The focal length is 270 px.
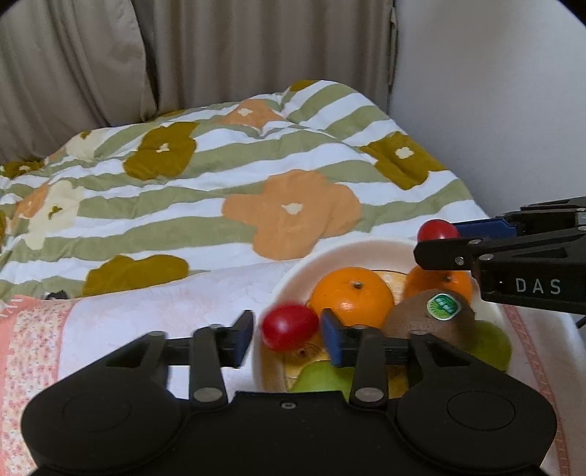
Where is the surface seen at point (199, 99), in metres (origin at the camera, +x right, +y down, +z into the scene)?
(-0.381, -0.662, 0.989)

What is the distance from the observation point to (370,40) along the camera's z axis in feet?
2.93

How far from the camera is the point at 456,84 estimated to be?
67.3 centimetres

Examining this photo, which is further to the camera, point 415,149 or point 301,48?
point 301,48

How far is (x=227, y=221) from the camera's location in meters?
0.53

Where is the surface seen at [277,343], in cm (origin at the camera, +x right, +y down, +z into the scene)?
(-0.6, 4.9, 14.6)

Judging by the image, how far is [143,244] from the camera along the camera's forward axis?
51.9cm

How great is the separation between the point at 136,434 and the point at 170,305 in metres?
0.20

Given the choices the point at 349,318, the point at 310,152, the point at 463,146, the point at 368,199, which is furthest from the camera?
the point at 463,146

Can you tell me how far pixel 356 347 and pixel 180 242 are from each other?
0.48 metres

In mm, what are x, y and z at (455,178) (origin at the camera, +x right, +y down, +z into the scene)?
(405, -183, 553)

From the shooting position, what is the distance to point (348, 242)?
22.5 centimetres

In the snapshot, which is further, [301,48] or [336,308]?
[301,48]

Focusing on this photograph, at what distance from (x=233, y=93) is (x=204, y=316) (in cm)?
111.6

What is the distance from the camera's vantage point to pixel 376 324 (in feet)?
0.55

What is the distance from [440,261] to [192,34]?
1.16 metres

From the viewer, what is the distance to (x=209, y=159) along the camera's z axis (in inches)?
25.60

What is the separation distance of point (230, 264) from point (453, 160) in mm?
877

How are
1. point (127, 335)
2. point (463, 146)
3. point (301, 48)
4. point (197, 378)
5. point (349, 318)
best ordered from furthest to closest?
point (301, 48), point (463, 146), point (127, 335), point (349, 318), point (197, 378)

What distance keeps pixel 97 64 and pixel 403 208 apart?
115.6 cm

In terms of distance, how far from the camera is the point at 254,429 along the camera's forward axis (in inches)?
2.02

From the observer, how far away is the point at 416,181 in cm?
60.7

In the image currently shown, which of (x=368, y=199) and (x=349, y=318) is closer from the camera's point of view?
(x=349, y=318)
